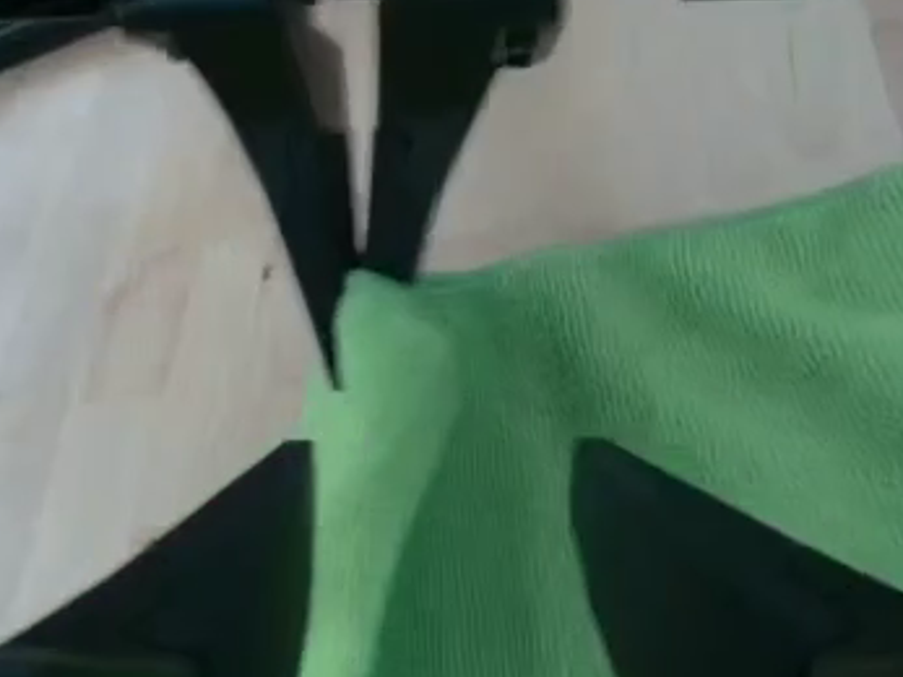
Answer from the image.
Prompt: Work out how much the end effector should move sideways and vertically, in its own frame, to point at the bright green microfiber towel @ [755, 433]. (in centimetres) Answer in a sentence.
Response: To center the bright green microfiber towel @ [755, 433] on the tool axis, the gripper moves 8.0 centimetres to the right and 3.4 centimetres down.

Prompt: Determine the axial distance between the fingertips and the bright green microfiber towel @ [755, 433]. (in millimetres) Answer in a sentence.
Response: Depth-wise, along the approach, the bright green microfiber towel @ [755, 433] lies in front of the fingers by 82 millimetres.

